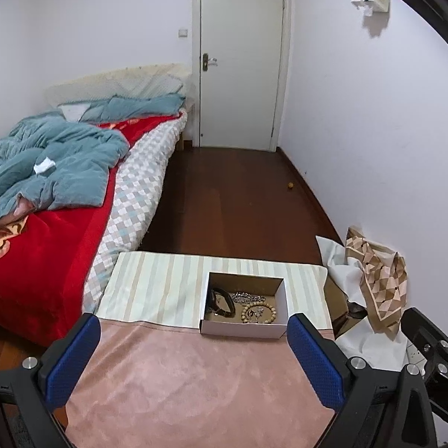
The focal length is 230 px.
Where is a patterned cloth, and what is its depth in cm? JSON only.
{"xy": [139, 176], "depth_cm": 86.3}
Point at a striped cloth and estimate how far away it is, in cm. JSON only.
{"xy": [154, 288], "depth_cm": 53.5}
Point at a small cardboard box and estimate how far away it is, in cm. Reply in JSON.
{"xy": [271, 288], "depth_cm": 49.7}
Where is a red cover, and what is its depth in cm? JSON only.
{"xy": [24, 281], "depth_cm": 47.0}
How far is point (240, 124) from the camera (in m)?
2.06
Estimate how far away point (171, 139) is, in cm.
126.3
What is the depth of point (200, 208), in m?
1.48
